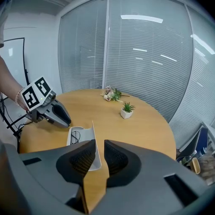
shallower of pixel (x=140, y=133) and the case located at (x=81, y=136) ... The case located at (x=81, y=136)
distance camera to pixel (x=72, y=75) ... 1021 millimetres
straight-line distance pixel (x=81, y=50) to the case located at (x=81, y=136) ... 1200 millimetres
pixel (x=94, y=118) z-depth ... 332 millimetres
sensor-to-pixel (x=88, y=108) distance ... 407 millimetres
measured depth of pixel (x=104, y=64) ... 757 millimetres
